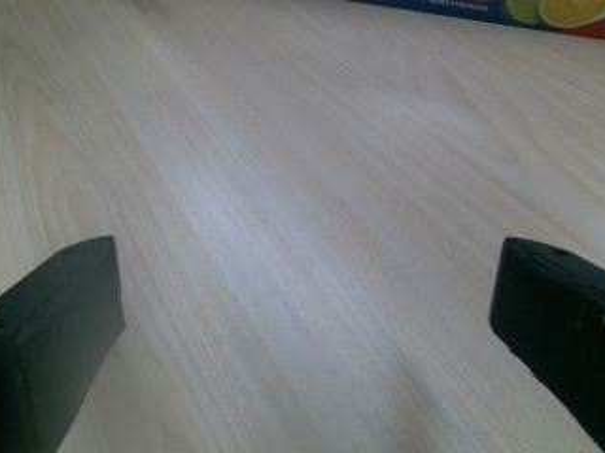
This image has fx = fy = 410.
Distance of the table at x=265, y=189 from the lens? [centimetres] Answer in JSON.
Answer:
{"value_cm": 17.1}
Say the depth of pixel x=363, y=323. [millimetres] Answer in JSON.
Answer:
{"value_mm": 141}
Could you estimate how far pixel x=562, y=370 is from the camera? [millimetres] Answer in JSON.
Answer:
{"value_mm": 74}
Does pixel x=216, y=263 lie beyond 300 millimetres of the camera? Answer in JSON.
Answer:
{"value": false}
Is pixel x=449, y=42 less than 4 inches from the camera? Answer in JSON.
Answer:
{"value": false}
